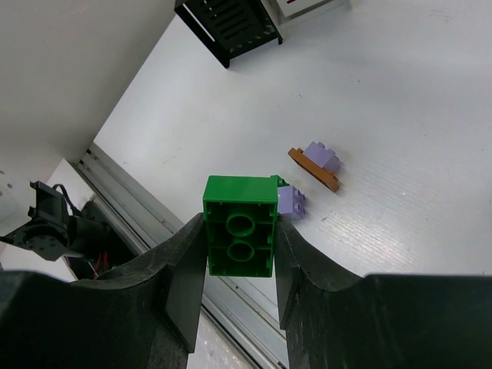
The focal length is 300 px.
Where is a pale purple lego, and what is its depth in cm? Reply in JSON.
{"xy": [323, 155], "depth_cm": 33.0}
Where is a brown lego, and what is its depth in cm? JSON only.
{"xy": [313, 169], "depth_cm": 33.0}
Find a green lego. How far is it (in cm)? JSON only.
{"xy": [241, 201], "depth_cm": 12.8}
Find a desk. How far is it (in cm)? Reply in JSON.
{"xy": [400, 92], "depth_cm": 34.3}
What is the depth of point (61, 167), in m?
0.687
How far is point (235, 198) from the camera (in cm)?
12.9
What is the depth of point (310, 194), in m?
0.356
